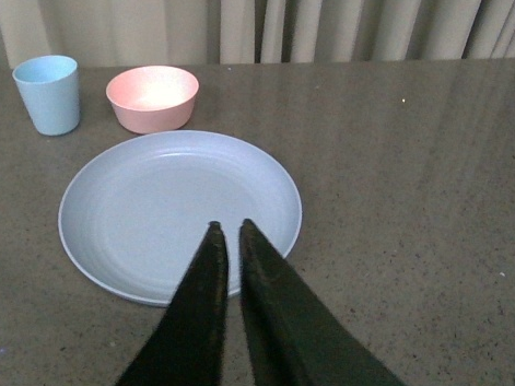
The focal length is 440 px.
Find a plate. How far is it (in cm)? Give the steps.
Position in the image: (137, 210)
Opposite edges: (61, 235), (299, 196)
Size in pixels = sqrt((299 - 61)^2 + (235 - 196)^2) = 241 px
Physical size: about 21.9 cm
Depth = focal length * physical size / size in pixels = 440 * 21.9 / 241 = 40.0 cm
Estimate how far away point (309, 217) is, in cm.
42.8
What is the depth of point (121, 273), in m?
0.367
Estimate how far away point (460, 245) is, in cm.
39.5
